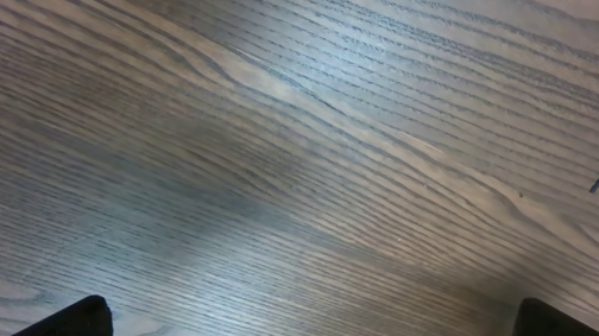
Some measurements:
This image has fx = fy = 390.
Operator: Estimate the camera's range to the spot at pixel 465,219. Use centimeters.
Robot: 24.3 cm
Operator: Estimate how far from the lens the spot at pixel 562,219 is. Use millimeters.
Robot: 256 mm
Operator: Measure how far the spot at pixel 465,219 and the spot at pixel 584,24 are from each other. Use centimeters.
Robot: 13.3 cm
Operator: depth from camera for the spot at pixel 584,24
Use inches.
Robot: 8.7 in
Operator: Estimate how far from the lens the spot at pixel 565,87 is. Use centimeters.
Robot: 23.1 cm
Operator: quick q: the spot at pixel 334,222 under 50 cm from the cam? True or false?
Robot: True
